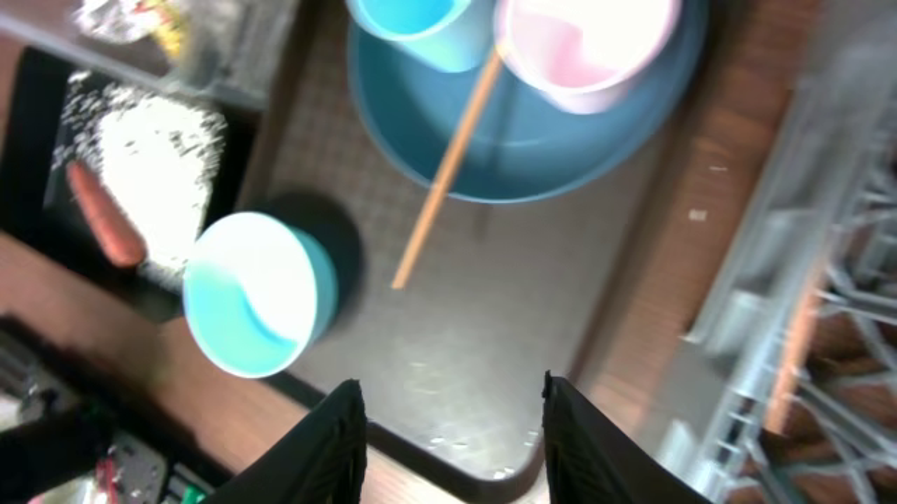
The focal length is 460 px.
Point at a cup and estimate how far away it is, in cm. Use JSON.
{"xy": [578, 44], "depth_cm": 21.6}
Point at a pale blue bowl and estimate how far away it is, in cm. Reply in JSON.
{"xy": [247, 347], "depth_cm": 35.9}
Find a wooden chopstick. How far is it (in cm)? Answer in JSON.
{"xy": [453, 158], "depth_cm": 27.9}
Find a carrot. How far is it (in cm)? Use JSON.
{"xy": [122, 244], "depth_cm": 40.9}
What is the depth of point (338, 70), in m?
0.35
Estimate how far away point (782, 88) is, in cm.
25.7
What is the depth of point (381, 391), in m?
0.35
